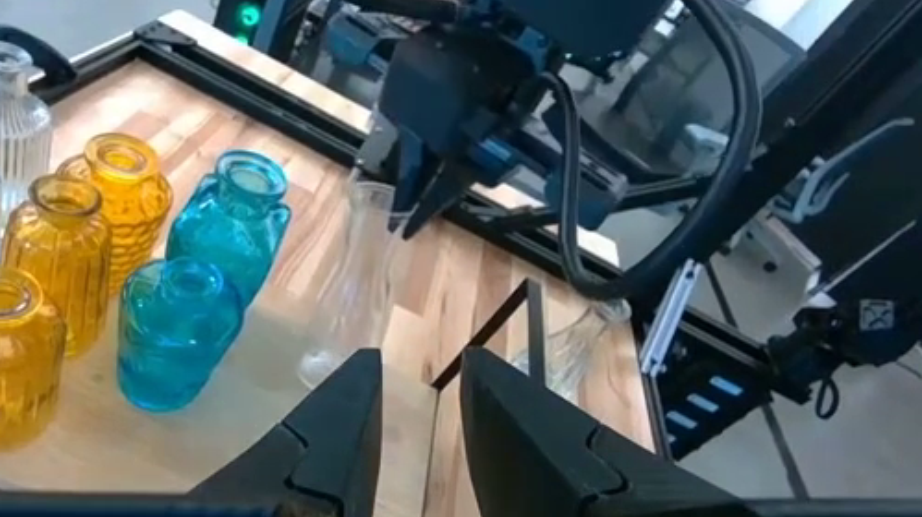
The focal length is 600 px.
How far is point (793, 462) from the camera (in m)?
2.436
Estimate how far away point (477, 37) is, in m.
0.281
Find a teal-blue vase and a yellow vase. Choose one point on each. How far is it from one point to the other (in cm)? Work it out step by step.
Teal-blue vase: at (230, 228), depth ≈ 37.0 cm
Yellow vase: at (58, 248), depth ≈ 31.6 cm
Gap in the image plane ≈ 8.0 cm
Depth gap = 37.0 - 31.6 = 5.4 cm
Total distance = √(gap in the image plane² + depth gap²) = √(8.0² + 5.4²) = 9.7 cm
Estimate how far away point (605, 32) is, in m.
0.224
